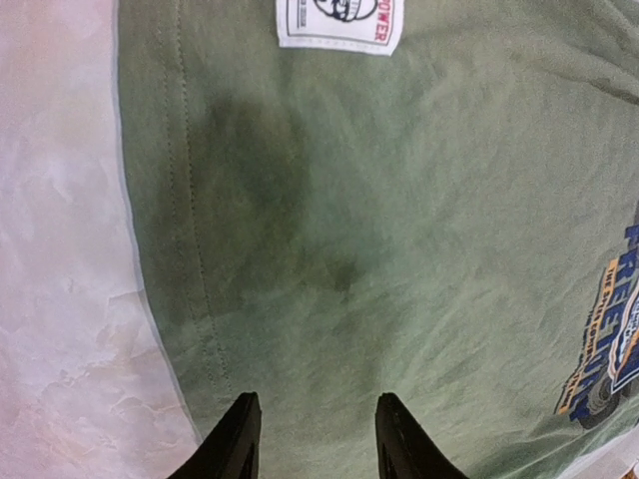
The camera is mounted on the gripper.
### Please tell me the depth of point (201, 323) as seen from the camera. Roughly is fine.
About 5in

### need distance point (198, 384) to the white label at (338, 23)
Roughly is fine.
About 6in

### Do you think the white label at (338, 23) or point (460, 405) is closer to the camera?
The white label at (338, 23)

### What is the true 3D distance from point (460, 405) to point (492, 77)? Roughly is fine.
About 7in

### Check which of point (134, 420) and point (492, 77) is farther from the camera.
Point (134, 420)

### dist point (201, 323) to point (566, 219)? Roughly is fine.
About 7in

